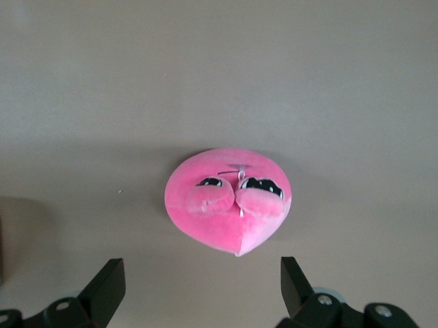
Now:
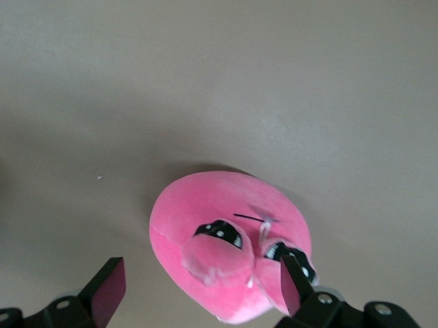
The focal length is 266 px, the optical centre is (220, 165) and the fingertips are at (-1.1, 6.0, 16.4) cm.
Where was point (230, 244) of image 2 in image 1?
[213, 185]
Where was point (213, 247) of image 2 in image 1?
[201, 189]
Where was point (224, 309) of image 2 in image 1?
[233, 240]
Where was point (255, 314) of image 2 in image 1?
[256, 236]
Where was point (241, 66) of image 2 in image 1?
[194, 71]
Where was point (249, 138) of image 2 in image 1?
[219, 122]
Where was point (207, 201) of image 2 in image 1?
[197, 171]
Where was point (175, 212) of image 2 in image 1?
[178, 188]
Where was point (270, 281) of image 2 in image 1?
[247, 201]
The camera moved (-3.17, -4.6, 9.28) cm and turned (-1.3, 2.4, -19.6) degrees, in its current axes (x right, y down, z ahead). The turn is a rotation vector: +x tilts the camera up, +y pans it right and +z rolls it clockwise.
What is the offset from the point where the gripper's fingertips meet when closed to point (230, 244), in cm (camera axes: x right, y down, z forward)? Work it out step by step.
In image 1: (213, 185)
Lens distortion: small
Corrected for the turn = (213, 185) rotated by (1.3, -2.4, 19.6) degrees = (197, 174)
Disparity in y = 174 - 244 = -70 px
Pixels from centre = 174 - 165 = 9 px
Depth = (focal length × move down - pixels from centre × move ahead) / disparity = (266 × (-4.6) - 9 × 9.28) / (-70) = (-1223.6 - 83.52) / (-70) = -1307.12 / (-70) = 18.7 cm
Right of the camera = (x - centre x) × depth / focal length = (230 - 220) × 18.7 / 266 = 0.7 cm
Down from the camera = (y - centre y) × depth / focal length = (244 - 165) × 18.7 / 266 = 5.6 cm
Offset = (right, down, depth) - fingertips = (0.7, 5.6, 18.7) - (-1.1, 6.0, 16.4) = (1.8, -0.4, 2.3) cm
Between the fingers? no
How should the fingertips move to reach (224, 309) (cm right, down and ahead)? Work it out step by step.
In image 1: (233, 240)
Lens distortion: small
Corrected for the turn = (233, 240) rotated by (1.3, -2.4, 19.6) degrees = (197, 232)
Disparity in y = 232 - 309 = -77 px
Pixels from centre = 232 - 165 = 67 px
Depth = (focal length × move down - pixels from centre × move ahead) / disparity = (266 × (-4.6) - 67 × 9.28) / (-77) = (-1223.6 - 621.76) / (-77) = -1845.36 / (-77) = 24.0 cm
Right of the camera ≈ 0.4 cm
Down from the camera ≈ 13.2 cm
Offset = (right, down, depth) - fingertips = (0.4, 13.2, 24.0) - (-1.1, 6.0, 16.4) = (1.5, 7.2, 7.6) cm
Between the fingers? no
